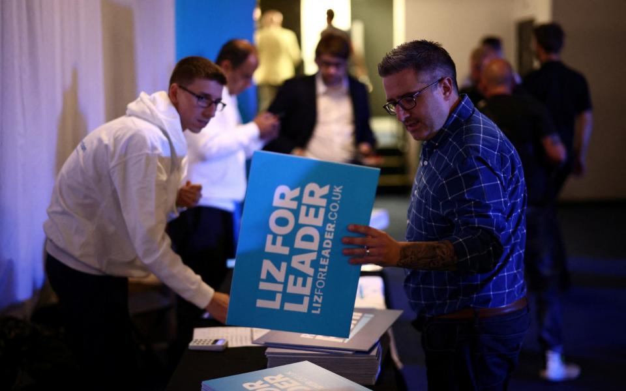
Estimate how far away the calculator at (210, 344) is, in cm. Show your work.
Opposite edges: (188, 344), (227, 344)
True span ≈ 10.2 cm
Apparent span = 227 − 188 = 39 px
Focal length ≈ 680 px
Depth = focal length × true span ÷ apparent span = 680 × 10.2 ÷ 39 = 177.8 cm
